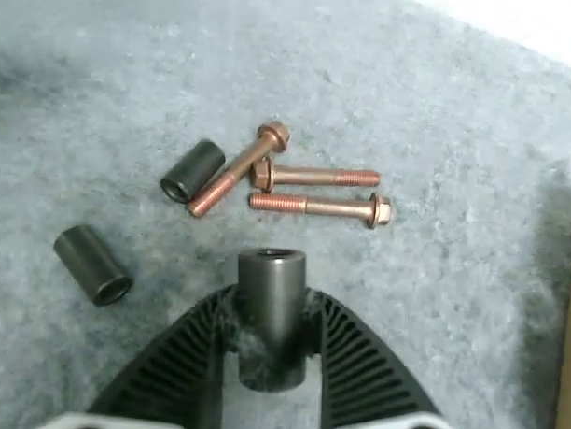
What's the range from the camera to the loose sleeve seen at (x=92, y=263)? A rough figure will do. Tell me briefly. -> Close to 7 in.
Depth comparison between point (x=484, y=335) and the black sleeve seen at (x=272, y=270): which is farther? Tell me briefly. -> That would be point (x=484, y=335).
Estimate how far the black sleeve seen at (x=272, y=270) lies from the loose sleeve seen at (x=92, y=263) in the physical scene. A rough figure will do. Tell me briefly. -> Approximately 4 in.
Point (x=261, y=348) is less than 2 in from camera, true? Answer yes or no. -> No
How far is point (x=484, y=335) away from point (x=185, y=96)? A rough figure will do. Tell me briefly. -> roughly 9 in
